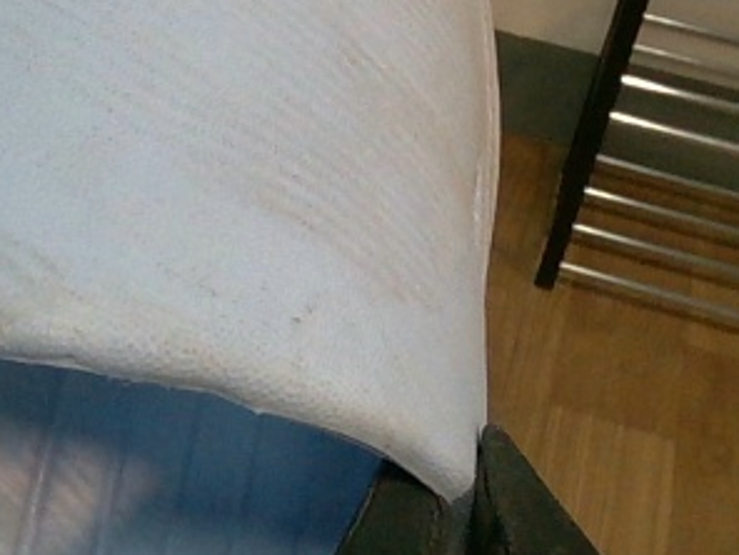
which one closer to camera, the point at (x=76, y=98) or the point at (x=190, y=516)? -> point at (x=76, y=98)
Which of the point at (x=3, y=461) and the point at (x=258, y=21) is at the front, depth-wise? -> point at (x=258, y=21)
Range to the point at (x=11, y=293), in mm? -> 70
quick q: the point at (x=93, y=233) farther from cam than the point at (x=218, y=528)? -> no
